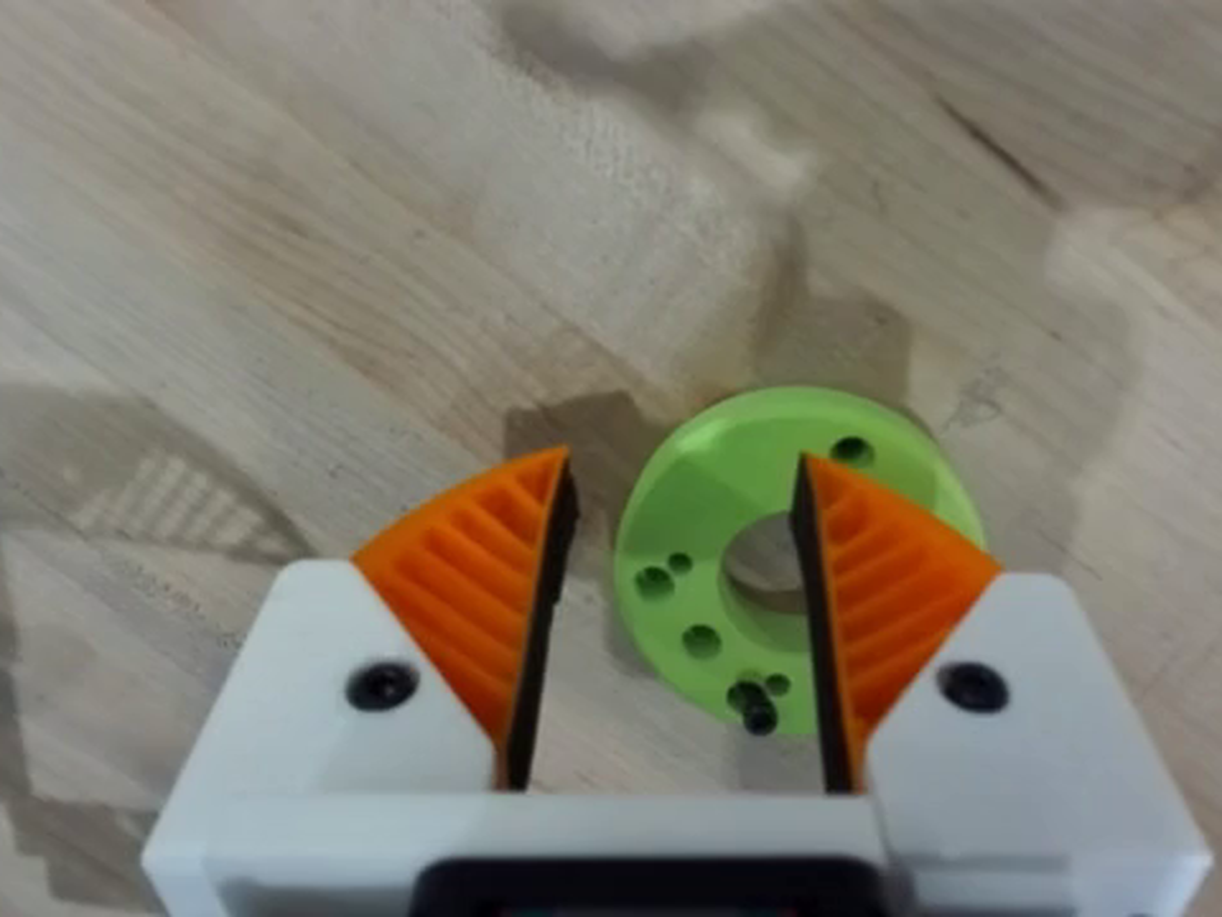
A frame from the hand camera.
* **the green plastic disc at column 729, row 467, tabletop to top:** 2.1 centimetres
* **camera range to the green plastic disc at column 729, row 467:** 21.3 centimetres
